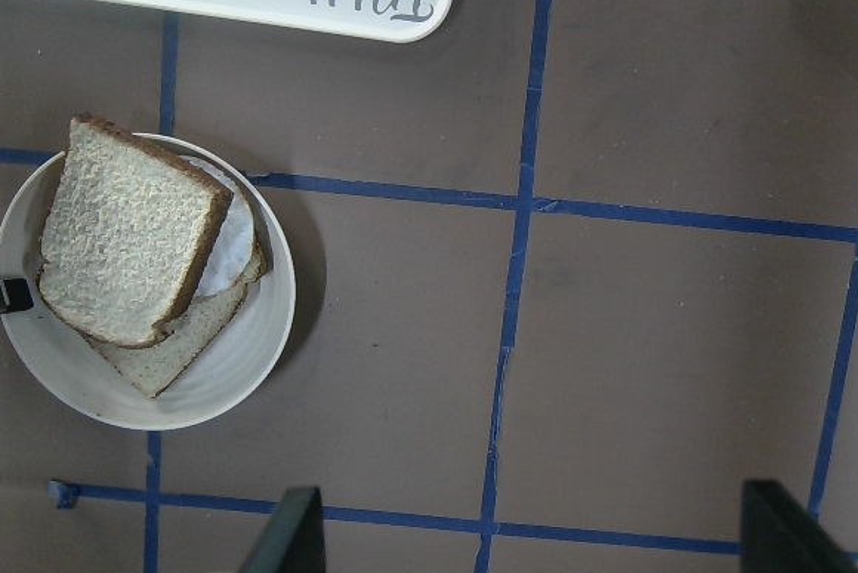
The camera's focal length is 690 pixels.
> What is the depth gap between the gripper fingertips and the plate at pixel column 238, row 360, along the approach direction only? Report lengths in mm. A rough figure will do.
318 mm
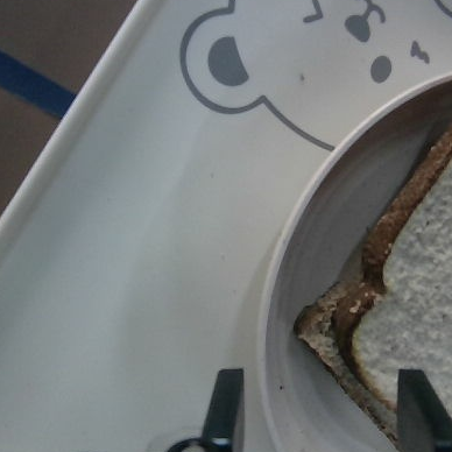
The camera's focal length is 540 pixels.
> What is the depth gap between the gripper fingertips and the plate at pixel column 325, row 439, along the approach direction only? Report lengths in mm. A rough figure will do.
60 mm
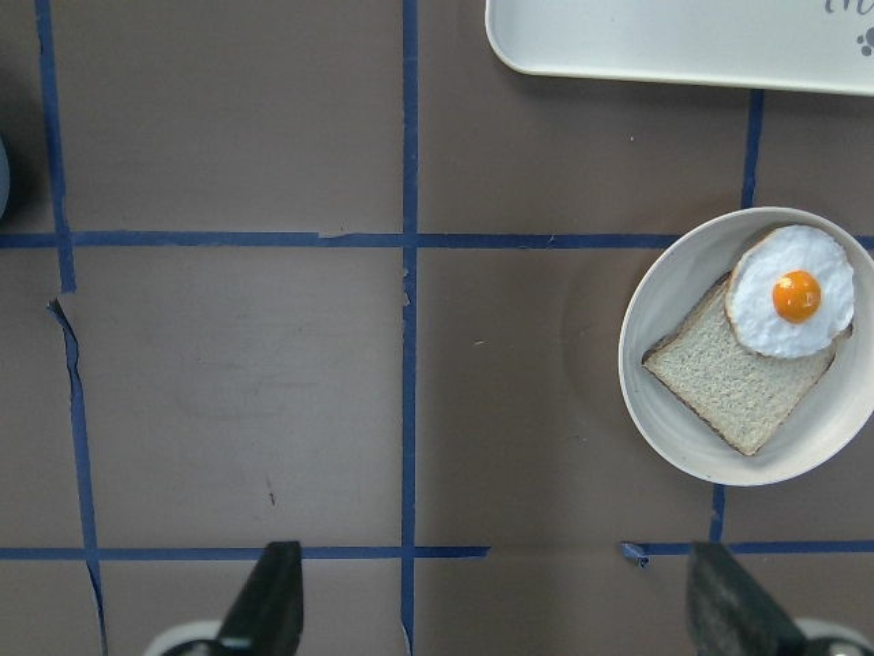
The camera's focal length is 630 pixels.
> What is the depth gap between the gripper fingertips and the plate at pixel column 829, row 416, along the approach direction only? Report lengths in mm. A rough figure will do.
312 mm
